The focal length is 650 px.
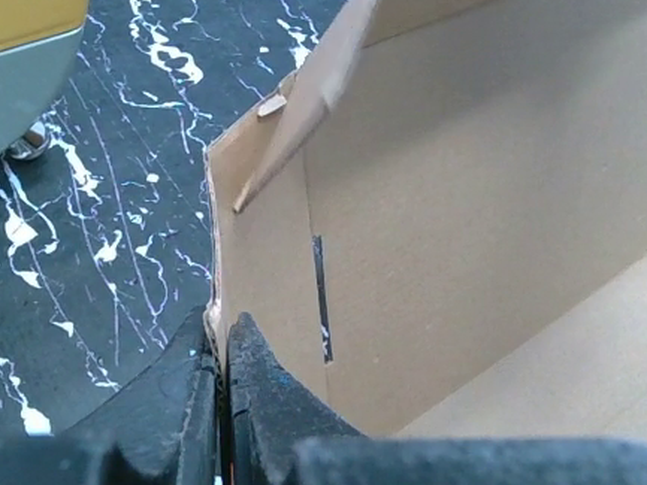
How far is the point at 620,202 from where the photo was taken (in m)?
0.370

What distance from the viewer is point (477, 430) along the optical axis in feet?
1.074

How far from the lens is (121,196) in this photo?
350 millimetres

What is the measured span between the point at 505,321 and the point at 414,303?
7.9 centimetres

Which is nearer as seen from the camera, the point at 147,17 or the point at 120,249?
the point at 120,249

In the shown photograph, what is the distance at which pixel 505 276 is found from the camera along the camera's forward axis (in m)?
0.323

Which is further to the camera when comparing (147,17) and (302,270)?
(147,17)

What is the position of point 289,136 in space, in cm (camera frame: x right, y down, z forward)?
(-0.9, -2.7, 16.3)

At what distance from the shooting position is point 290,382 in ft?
0.332

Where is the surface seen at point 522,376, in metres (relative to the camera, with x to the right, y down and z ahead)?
(0.101, 0.070, 0.350)

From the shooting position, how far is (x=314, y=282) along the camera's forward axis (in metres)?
0.232

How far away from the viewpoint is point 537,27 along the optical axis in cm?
27.0

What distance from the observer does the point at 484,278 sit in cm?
31.2

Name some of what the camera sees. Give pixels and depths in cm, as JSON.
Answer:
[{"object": "raised panel", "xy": [508, 169], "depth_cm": 29.2}]

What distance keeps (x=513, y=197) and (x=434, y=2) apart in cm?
11.5

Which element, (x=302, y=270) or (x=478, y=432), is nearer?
(x=302, y=270)

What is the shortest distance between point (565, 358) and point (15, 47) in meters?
0.315

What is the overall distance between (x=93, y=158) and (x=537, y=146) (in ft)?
0.763
